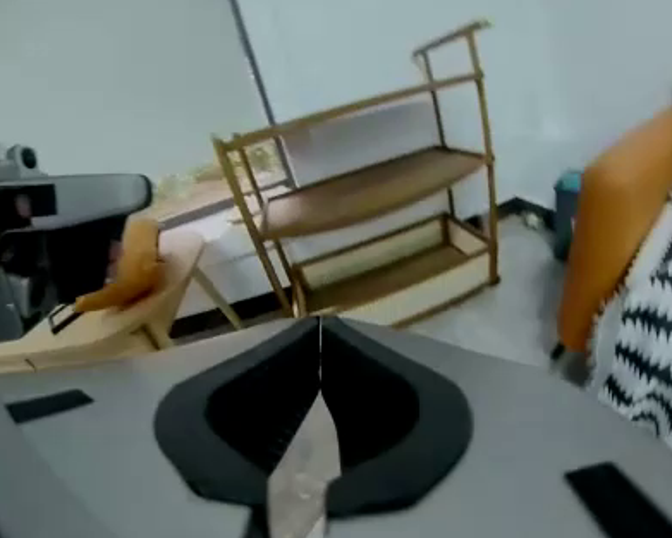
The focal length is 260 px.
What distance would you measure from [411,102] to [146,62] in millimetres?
1045

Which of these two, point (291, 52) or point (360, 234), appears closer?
point (291, 52)

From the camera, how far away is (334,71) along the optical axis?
665 millimetres

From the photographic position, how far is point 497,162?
96.5cm

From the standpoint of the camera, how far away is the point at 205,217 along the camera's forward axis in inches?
37.46

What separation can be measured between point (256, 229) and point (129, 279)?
31.4 centimetres

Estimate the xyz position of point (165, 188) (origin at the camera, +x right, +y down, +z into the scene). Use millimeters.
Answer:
(-716, -303, 925)

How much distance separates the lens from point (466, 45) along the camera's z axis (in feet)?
2.182

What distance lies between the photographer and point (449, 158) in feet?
2.224

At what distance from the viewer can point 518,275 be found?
2.910 feet

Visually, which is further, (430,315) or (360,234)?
(360,234)

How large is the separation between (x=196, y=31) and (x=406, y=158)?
93.5cm

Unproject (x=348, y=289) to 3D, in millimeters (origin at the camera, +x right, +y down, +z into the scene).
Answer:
(44, 77, 983)

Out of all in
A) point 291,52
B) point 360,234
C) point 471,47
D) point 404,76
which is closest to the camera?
point 471,47

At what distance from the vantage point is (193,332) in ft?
3.496

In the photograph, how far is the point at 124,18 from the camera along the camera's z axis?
0.513 meters

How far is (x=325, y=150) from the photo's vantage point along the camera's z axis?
79.7cm

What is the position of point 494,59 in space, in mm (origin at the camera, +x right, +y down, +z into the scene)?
(658, -785, 720)

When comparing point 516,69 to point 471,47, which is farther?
point 516,69

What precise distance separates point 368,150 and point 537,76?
0.836m

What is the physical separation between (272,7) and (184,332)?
129.7cm

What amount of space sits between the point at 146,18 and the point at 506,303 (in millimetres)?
1700

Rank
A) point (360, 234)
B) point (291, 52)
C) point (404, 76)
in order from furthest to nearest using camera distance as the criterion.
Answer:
point (360, 234) > point (404, 76) > point (291, 52)
